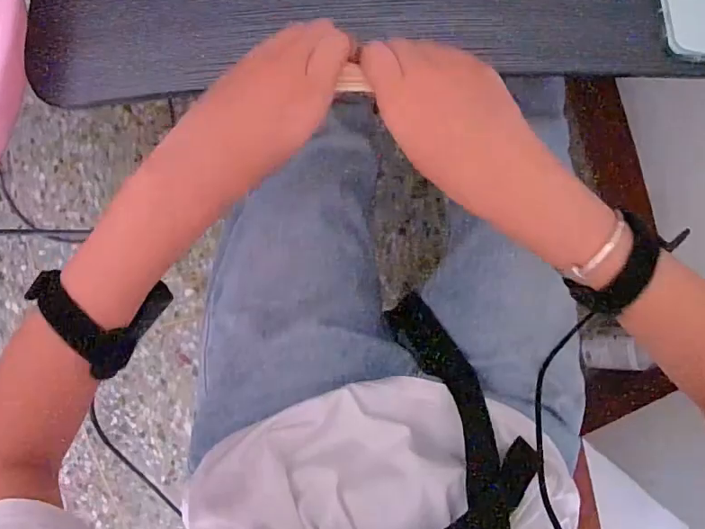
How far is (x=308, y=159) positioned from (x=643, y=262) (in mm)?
362

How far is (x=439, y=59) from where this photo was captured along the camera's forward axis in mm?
291

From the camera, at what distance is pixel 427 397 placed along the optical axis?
0.424m

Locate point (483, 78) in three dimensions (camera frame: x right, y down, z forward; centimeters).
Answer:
(7.3, -10.3, 28.8)

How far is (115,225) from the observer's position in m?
0.272

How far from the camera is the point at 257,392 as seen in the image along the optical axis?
0.452m

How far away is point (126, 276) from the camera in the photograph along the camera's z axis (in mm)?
275

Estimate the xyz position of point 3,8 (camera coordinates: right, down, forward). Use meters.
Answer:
(-0.247, -0.165, 0.295)

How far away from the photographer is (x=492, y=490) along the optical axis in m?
0.373

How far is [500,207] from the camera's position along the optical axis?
284mm

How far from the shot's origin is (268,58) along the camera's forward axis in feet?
0.915

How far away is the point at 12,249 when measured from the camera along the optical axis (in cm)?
83.5

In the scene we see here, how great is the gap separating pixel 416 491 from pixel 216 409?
186 mm

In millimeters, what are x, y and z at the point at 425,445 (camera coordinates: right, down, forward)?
(52, 137, 396)

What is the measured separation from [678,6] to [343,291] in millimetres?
376
